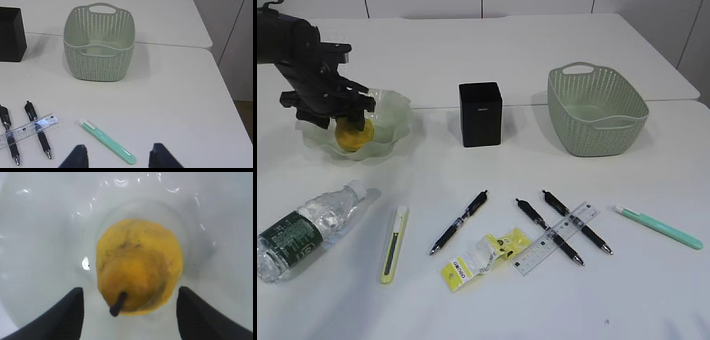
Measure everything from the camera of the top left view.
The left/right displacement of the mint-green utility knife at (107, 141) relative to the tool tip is 0.012 m left.
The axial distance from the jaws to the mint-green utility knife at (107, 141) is 0.274 m.
